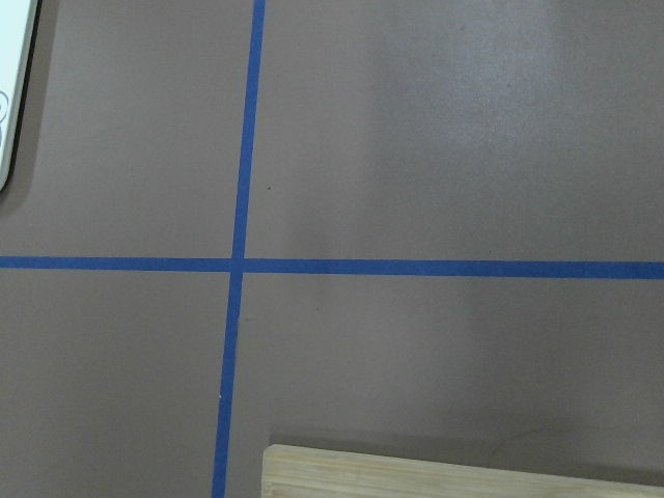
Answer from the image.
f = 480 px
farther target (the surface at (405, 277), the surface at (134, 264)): surface at (134, 264)
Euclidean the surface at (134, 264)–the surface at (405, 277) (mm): 211
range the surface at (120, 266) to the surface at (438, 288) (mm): 245
